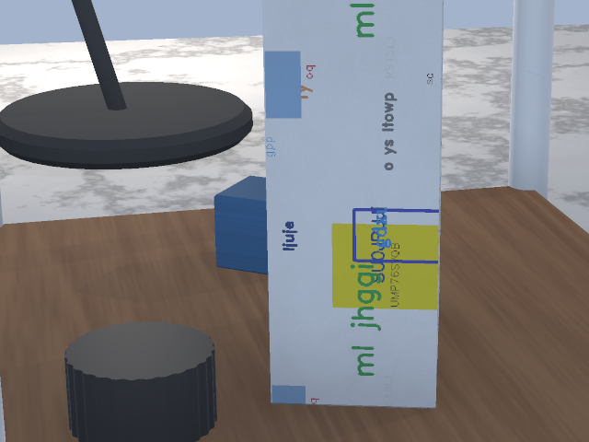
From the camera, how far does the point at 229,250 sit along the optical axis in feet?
2.181

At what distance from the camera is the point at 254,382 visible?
55.0 cm

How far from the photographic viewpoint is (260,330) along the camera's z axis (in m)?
0.599

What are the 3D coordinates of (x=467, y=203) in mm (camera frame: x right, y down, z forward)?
(89, -9, 757)

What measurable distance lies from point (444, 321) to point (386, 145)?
0.425 ft

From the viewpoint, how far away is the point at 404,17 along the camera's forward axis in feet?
1.585

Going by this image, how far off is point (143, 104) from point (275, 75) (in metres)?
0.459

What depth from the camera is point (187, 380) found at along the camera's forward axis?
0.496 m

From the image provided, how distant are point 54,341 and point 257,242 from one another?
11.0cm

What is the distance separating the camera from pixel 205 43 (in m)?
1.221

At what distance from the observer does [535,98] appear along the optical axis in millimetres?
762

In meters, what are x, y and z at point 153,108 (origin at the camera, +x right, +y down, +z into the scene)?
(-0.089, -0.071, 0.933)

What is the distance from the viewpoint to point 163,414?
494 mm

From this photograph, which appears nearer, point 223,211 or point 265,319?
point 265,319

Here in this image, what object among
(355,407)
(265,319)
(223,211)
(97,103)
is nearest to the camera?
(355,407)

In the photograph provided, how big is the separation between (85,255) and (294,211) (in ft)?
0.680

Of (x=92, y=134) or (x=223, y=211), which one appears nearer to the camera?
(x=223, y=211)
